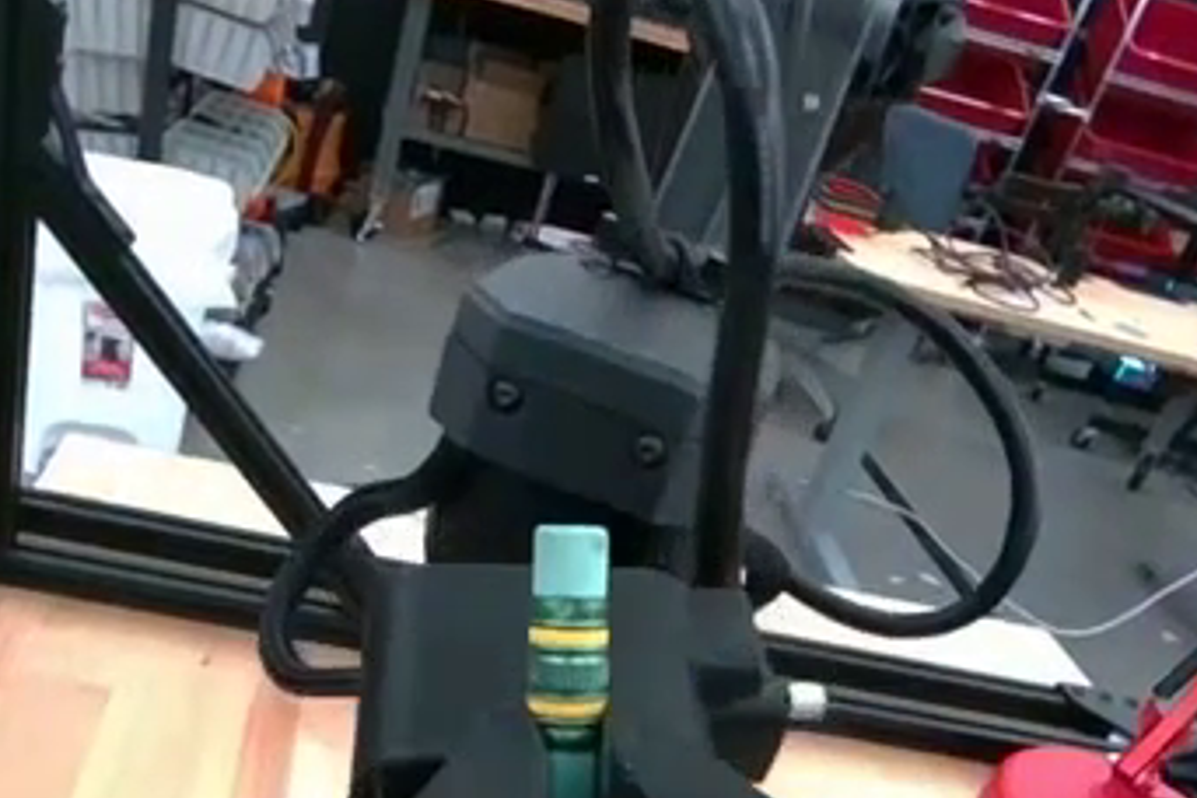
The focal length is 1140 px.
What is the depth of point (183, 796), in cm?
50.5
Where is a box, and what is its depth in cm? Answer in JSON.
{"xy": [502, 92], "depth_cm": 392.3}
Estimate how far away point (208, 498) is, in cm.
70.7
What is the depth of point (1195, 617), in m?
2.94
